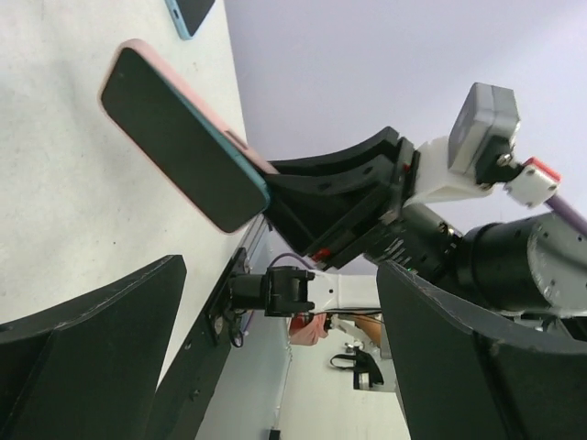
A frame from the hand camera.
viewer distance to pixel <277, 186>: 25 cm
pixel <356, 215> to pixel <216, 88> dist: 46 cm
pixel <227, 333> range from camera: 61 cm
